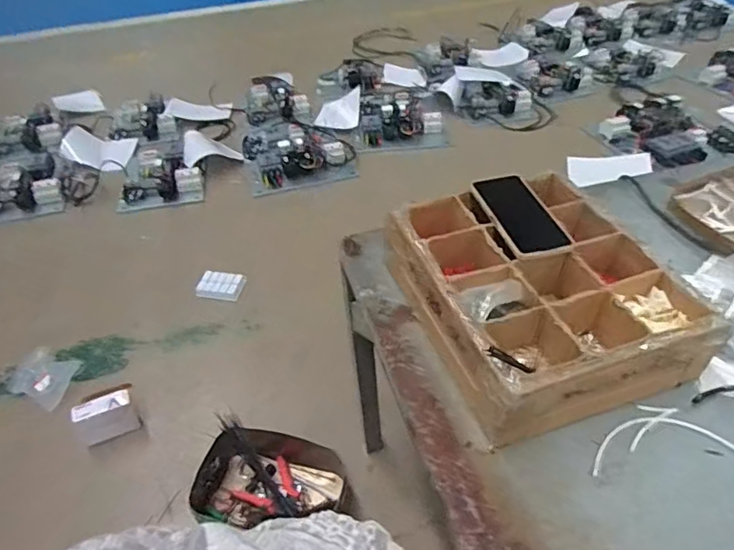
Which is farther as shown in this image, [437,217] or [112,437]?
[112,437]

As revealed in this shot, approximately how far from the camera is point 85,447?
4.221 feet

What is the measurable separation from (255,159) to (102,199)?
1.979 feet

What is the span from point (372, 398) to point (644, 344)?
68.5 cm

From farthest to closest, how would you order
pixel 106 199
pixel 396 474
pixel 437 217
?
pixel 106 199
pixel 396 474
pixel 437 217

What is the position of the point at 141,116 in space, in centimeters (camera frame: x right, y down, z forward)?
(-99.4, -69.8, 236.6)

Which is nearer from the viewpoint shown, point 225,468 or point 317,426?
point 225,468

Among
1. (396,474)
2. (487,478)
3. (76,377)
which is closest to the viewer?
(487,478)

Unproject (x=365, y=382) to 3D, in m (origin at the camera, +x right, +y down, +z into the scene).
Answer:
(-0.003, 0.229, 1.153)

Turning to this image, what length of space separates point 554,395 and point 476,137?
6.509 feet

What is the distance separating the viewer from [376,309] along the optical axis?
774mm

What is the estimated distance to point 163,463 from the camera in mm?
1297

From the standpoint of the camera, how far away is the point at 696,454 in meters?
0.616

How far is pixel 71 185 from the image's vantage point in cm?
201.2

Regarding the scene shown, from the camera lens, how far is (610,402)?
2.108 ft

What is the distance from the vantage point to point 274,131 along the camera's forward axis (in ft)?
7.560

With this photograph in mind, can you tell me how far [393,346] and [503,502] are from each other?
23.2 cm

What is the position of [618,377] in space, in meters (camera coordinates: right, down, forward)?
(0.277, 0.114, 0.607)

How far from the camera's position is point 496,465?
1.982ft

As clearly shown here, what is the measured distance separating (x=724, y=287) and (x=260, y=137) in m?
1.878

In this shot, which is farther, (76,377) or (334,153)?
(334,153)

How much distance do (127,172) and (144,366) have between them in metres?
0.920

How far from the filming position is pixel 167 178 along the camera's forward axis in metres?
2.011
